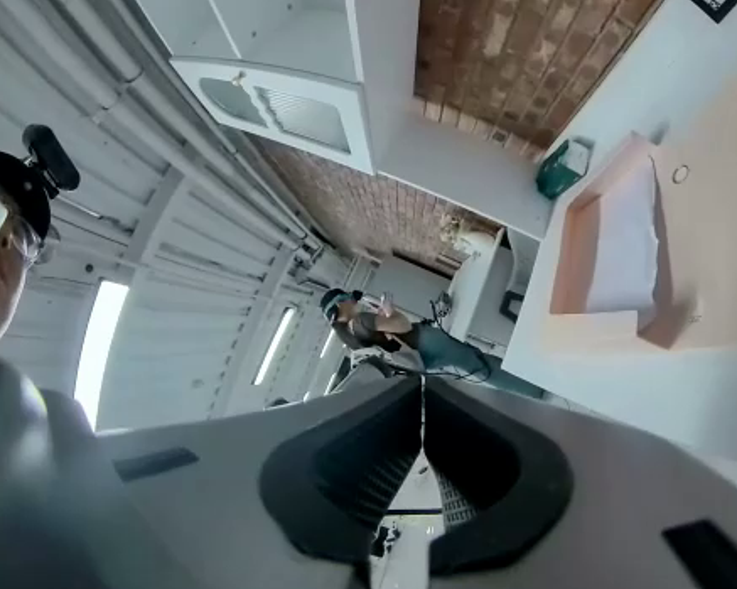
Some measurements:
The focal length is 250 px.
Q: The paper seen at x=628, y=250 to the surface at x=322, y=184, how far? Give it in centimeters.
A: 194.7
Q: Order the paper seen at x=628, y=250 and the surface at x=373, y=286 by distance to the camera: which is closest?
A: paper seen at x=628, y=250
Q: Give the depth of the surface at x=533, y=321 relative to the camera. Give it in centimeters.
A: 49.7
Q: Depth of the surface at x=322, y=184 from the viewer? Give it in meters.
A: 1.870
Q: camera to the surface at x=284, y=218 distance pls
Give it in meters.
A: 2.523
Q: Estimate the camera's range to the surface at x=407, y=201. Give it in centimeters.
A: 146.0
